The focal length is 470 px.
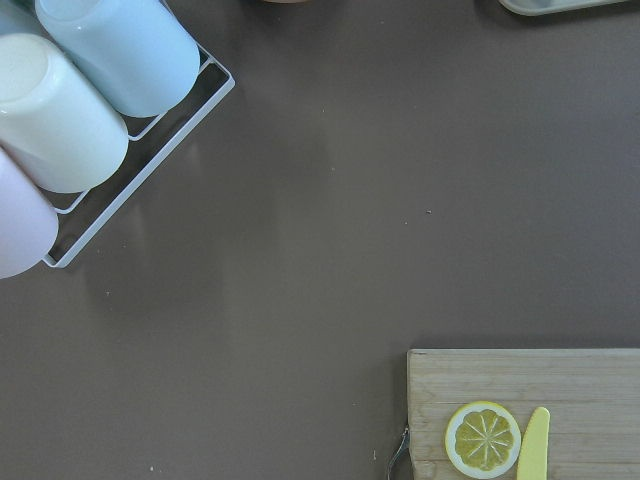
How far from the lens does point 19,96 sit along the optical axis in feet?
0.82

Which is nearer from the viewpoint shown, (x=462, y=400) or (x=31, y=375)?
(x=462, y=400)

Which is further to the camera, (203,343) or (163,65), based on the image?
(203,343)

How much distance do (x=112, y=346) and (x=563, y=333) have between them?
0.38m

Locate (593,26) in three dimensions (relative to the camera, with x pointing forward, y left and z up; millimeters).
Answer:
(401, -237, 188)

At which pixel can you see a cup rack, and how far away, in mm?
(152, 166), 404 mm

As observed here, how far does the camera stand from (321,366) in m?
0.39

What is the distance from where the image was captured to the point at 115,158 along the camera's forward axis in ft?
1.03

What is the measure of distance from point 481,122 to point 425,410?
0.24 meters

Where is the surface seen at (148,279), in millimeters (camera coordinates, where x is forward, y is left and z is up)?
(402, 149, -32)

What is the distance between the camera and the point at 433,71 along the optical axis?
404 mm

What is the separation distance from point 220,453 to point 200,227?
191mm

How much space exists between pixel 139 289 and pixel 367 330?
7.83 inches

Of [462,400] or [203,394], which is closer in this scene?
[462,400]

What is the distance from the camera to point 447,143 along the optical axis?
0.40m

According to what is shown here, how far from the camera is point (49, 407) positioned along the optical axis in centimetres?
39.8

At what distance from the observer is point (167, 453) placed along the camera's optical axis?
390mm

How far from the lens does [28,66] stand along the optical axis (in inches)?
10.03
